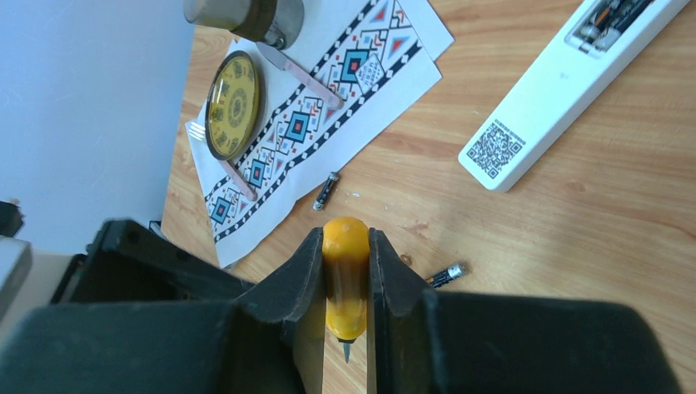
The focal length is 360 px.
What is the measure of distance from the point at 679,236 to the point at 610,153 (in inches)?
2.00

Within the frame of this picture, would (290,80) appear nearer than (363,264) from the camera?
No

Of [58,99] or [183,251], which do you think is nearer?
[183,251]

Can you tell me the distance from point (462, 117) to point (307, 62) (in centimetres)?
21.1

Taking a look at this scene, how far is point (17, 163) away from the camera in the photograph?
0.59 metres

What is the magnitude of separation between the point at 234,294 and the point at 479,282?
6.57 inches

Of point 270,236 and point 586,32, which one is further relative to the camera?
point 270,236

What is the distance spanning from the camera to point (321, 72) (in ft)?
1.24

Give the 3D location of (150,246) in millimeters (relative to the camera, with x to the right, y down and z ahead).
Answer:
(-125, 31, 223)

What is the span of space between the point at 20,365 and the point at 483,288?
243mm

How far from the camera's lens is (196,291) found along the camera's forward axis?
243mm

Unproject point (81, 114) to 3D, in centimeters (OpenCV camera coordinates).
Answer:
(-47.8, -14.8, 62.8)

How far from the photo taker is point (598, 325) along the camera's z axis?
0.03 meters

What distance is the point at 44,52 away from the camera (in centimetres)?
57.6

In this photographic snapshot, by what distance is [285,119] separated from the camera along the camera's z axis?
0.41 meters

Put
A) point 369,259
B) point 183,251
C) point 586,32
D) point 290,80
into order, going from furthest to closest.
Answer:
point 290,80, point 183,251, point 586,32, point 369,259

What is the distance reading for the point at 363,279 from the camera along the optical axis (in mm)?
128

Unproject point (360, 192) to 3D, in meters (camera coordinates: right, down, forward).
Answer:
(0.011, -0.005, 0.326)

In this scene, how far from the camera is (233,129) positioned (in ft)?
1.65

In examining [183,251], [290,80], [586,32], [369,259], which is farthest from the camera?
[290,80]

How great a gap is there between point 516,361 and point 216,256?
0.54m

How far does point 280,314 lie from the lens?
0.221 feet

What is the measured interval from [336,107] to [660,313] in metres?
0.28
